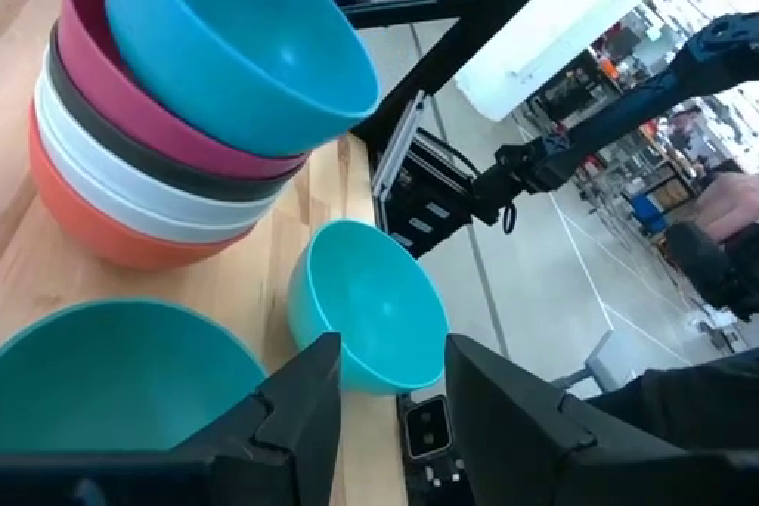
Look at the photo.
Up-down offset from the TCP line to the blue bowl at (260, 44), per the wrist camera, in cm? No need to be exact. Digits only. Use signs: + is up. 9
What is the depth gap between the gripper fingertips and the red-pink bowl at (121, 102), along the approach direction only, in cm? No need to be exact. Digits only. 13
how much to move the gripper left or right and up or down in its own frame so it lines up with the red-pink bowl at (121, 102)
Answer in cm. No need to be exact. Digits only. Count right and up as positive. -11, 5
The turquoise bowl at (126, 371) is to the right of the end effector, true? No
